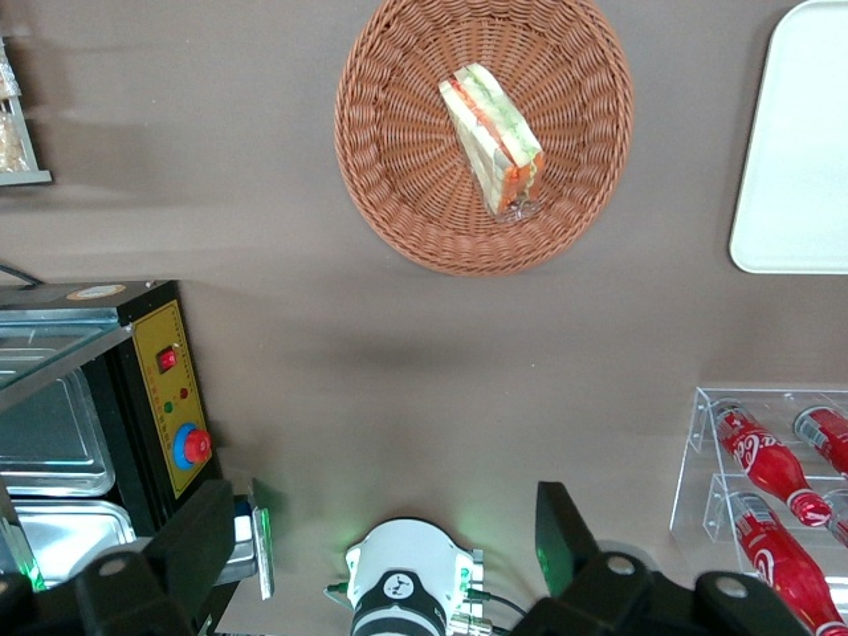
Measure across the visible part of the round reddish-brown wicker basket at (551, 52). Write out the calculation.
Real span ≈ 28.9 cm
Edges: (335, 137), (628, 137)
Apparent span = 628 - 335 = 293 px
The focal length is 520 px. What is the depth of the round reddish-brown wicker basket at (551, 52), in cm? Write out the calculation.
Depth = focal length · real span / apparent span = 520 · 28.9 / 293 = 51.3 cm
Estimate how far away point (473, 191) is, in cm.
56.7
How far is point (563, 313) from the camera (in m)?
0.62
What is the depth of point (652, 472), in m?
0.69
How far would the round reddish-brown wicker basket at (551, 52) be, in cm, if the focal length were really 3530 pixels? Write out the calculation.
Depth = focal length · real span / apparent span = 3530 · 28.9 / 293 = 348.2 cm
